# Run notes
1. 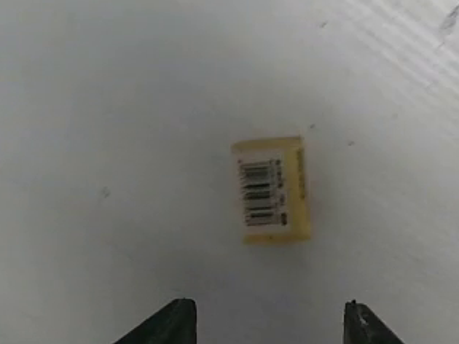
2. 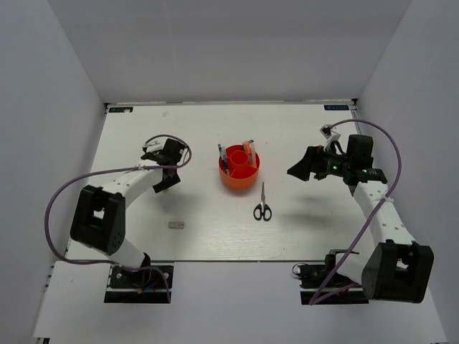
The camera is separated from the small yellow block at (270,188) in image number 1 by 17.8 cm.
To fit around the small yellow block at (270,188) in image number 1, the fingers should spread 2.0 cm.
